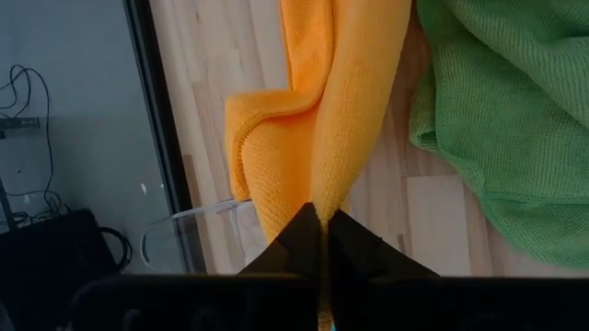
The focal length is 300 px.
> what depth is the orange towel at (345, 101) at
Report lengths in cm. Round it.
11 cm
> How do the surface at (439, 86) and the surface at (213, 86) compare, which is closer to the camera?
the surface at (439, 86)
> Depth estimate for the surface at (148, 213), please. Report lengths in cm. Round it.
172 cm
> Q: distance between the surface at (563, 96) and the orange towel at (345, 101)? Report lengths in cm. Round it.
14 cm
